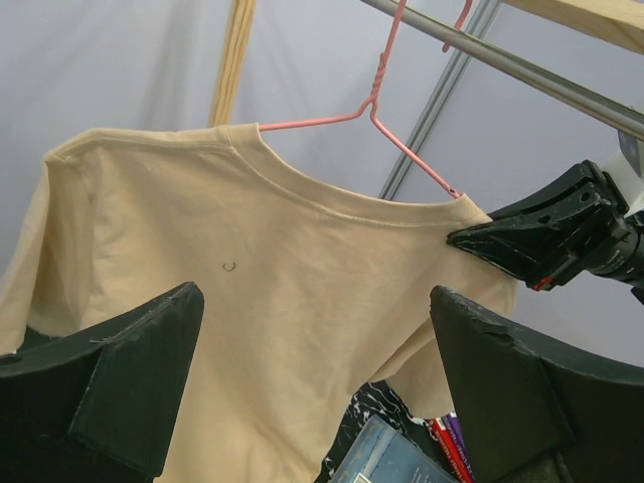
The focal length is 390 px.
the point at (203, 43) z distance from camera (m) ... 0.526
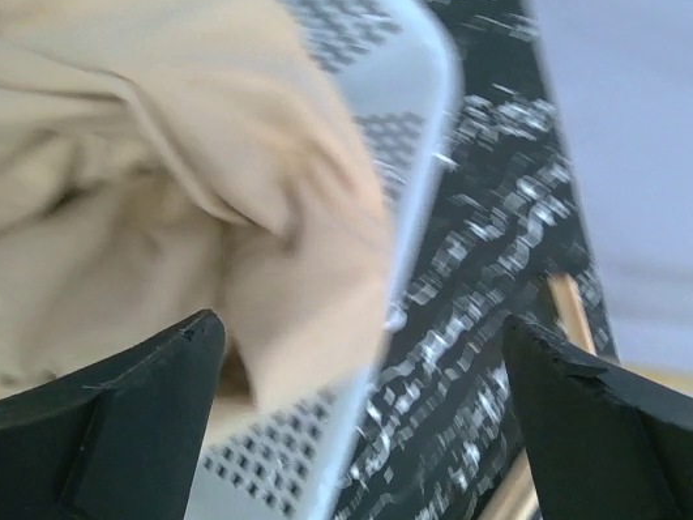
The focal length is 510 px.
the point at (105, 396) z distance from camera (m) ... 0.086
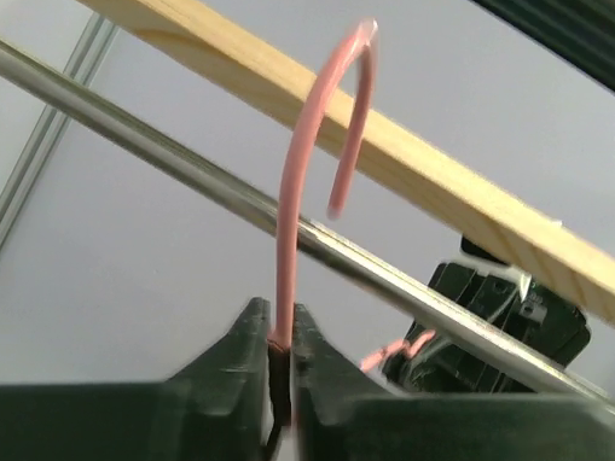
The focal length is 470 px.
the point at (389, 278) z distance from camera (m) ... 0.141
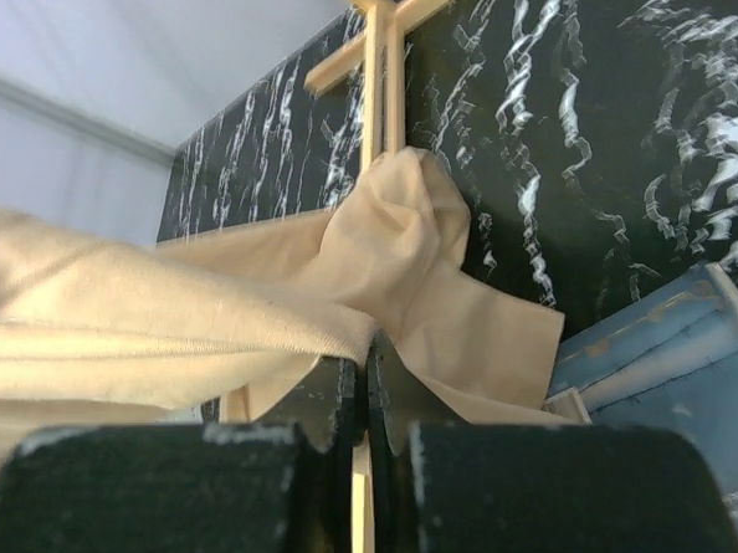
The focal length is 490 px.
the point at (331, 103) z distance from camera (m) ... 0.582
